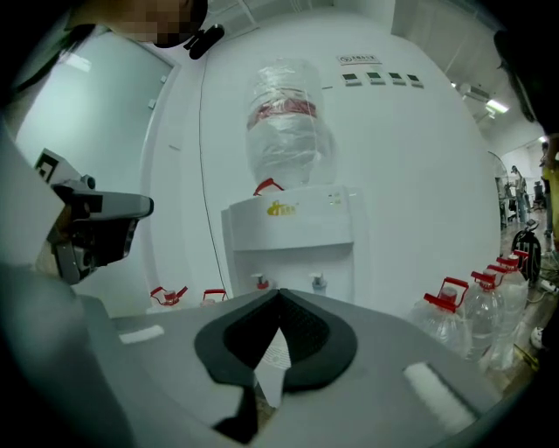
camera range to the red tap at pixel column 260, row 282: 24.2 centimetres
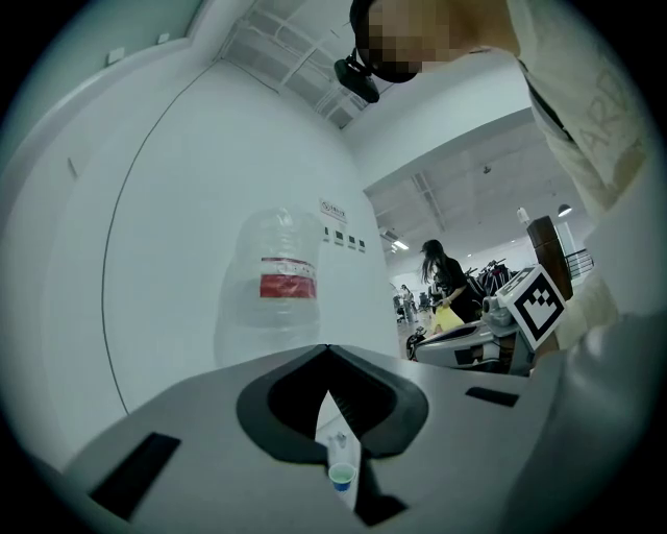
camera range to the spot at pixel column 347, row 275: 101.0 centimetres
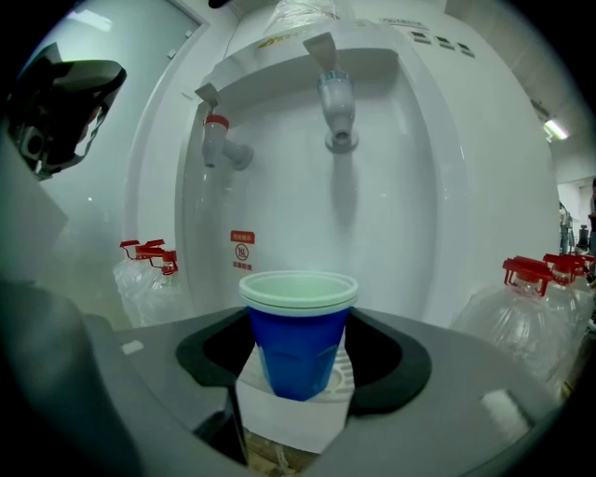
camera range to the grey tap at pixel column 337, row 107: 6.3 centimetres
